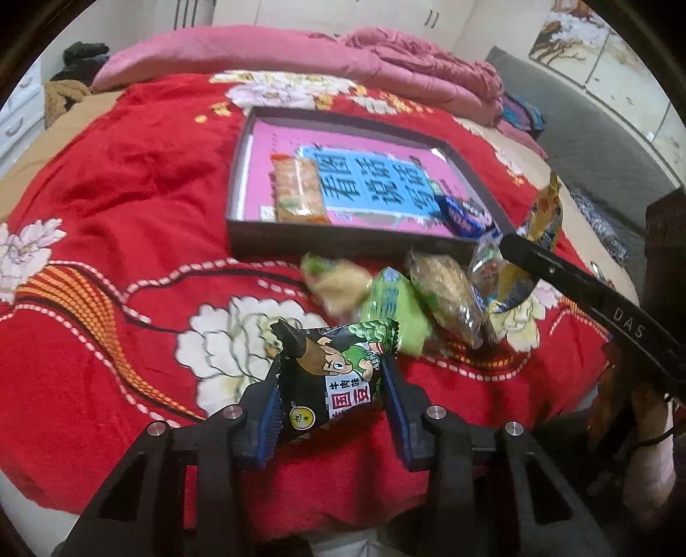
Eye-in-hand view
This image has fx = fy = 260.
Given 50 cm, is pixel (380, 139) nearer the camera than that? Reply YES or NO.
YES.

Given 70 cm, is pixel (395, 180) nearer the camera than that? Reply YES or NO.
YES.

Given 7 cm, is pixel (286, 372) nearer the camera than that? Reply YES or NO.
NO.

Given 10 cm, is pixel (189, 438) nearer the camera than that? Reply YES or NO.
YES.

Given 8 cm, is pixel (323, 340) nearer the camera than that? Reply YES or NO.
NO.

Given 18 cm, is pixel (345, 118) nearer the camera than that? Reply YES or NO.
NO.

